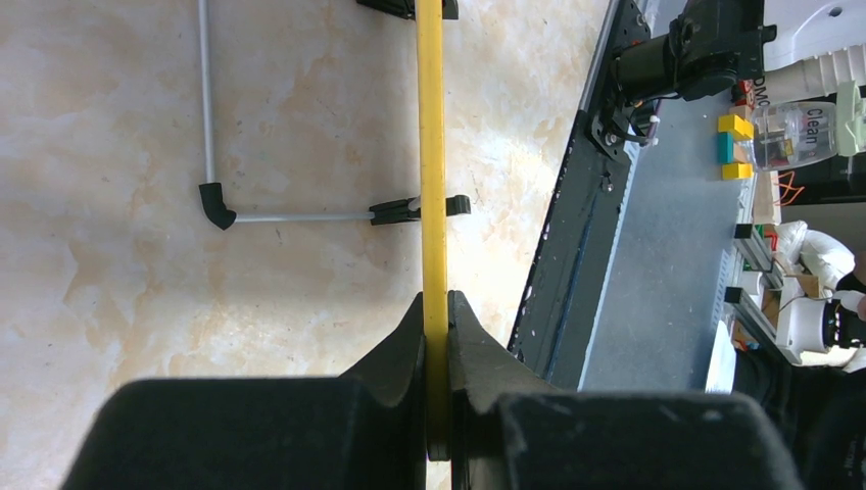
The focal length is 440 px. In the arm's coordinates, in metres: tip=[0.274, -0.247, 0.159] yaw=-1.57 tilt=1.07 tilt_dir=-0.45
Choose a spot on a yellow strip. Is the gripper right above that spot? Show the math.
Yellow strip: pixel (437, 339)
Going straight down, the gripper lands at: (286, 284)
Error right in the picture ≈ -0.029 m, ignoring height (the point only appears right of the landing spot because of the viewpoint)
Error up in the picture ≈ -0.005 m
Picture right, in the arm's axes = (cos(yaw), sin(yaw)) = (cos(-1.57), sin(-1.57)) = (0.001, -1.000)
Picture up, in the arm's axes = (-sin(yaw), cos(yaw)) = (1.000, 0.001)
Move = error right × picture right + error up × picture up = -0.029 × (0.001, -1.000) + (-0.005) × (1.000, 0.001) = (-0.005, 0.029) m
Target = tip + move = (0.274, -0.247) + (-0.005, 0.029) = (0.269, -0.218) m
Length of the move = √((-0.005)² + 0.029²) = 0.029 m
Lined up (within 0.02 m)? 0.029 ≥ 0.02, so no
